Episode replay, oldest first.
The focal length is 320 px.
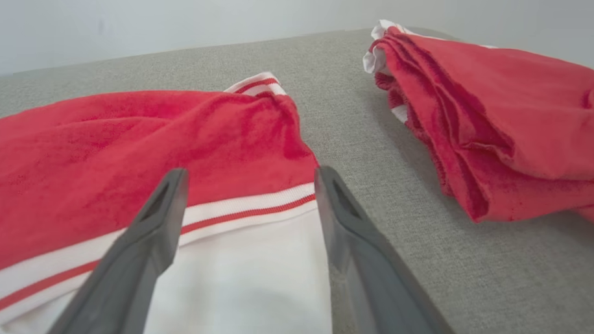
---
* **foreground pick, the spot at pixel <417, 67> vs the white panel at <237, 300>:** The white panel at <237, 300>
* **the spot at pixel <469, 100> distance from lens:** 15.7cm
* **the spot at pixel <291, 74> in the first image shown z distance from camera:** 28.3cm
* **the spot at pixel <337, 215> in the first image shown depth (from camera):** 8.9cm
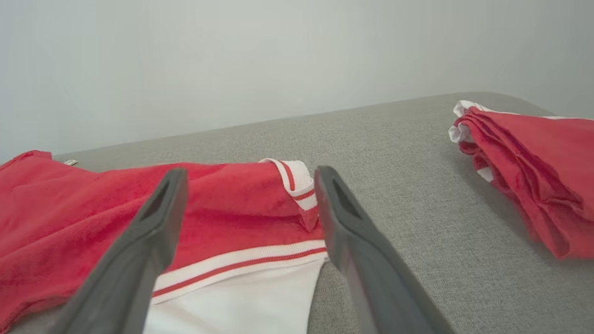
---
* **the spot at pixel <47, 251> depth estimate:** 20.4cm
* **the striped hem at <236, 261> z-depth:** 21.6cm
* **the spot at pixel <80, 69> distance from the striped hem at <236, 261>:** 56.0cm
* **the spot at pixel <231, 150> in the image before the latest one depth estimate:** 17.5cm
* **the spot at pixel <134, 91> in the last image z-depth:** 58.4cm
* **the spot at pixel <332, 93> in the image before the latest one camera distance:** 25.6cm
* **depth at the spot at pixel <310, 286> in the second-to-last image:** 13.5cm
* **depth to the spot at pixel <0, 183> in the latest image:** 32.7cm
